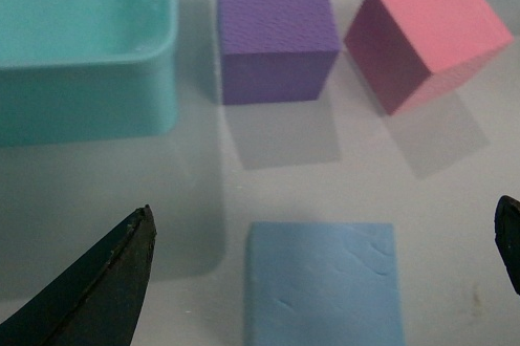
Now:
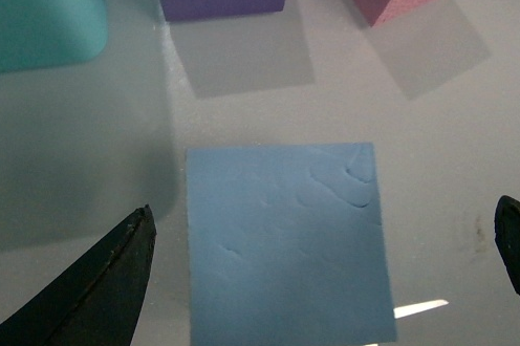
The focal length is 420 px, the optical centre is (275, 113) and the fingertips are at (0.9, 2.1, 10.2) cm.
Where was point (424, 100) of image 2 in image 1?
[431, 180]
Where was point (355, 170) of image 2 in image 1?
[379, 245]
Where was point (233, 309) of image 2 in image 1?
out of view
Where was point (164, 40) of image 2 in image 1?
[219, 118]
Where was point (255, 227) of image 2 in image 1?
[302, 286]
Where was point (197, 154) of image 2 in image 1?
[261, 226]
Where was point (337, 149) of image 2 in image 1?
[365, 227]
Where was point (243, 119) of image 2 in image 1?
[283, 188]
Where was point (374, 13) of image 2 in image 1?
[392, 106]
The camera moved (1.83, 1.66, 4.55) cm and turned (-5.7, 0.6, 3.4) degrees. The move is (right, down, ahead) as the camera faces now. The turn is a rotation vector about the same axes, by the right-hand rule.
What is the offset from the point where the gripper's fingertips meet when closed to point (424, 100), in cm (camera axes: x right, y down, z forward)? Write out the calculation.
In image 1: (431, 180)
Lens distortion: small
Corrected for the turn = (431, 180) rotated by (5.7, -0.6, -3.4) degrees = (427, 128)
Shift in y = 128 - 100 = 28 px
Pixels from centre = 128 - 113 = 15 px
Depth = (focal length × move down - pixels from centre × move ahead) / shift = (420 × 1.66 - 15 × 4.55) / 28 = (697.2 - 68.25) / 28 = 628.95 / 28 = 22.5 cm
Right of the camera = (x - centre x) × depth / focal length = (424 - 275) × 22.5 / 420 = 8.0 cm
Down from the camera = (y - centre y) × depth / focal length = (100 - 113) × 22.5 / 420 = -0.7 cm
Offset = (right, down, depth) - fingertips = (8.0, -0.7, 22.5) - (0.9, 2.1, 10.2) = (7.1, -2.8, 12.3) cm
If I closed now, would that point be between the fingertips? no
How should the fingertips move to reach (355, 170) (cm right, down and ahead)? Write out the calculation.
In image 1: (379, 245)
Lens distortion: small
Corrected for the turn = (379, 245) rotated by (5.7, -0.6, -3.4) degrees = (378, 194)
Shift in y = 194 - 170 = 24 px
Pixels from centre = 194 - 113 = 81 px
Depth = (focal length × move down - pixels from centre × move ahead) / shift = (420 × 1.66 - 81 × 4.55) / 24 = (697.2 - 368.55) / 24 = 328.65 / 24 = 13.7 cm
Right of the camera = (x - centre x) × depth / focal length = (355 - 275) × 13.7 / 420 = 2.6 cm
Down from the camera = (y - centre y) × depth / focal length = (170 - 113) × 13.7 / 420 = 1.9 cm
Offset = (right, down, depth) - fingertips = (2.6, 1.9, 13.7) - (0.9, 2.1, 10.2) = (1.7, -0.2, 3.5) cm
If I closed now, would that point be between the fingertips? no
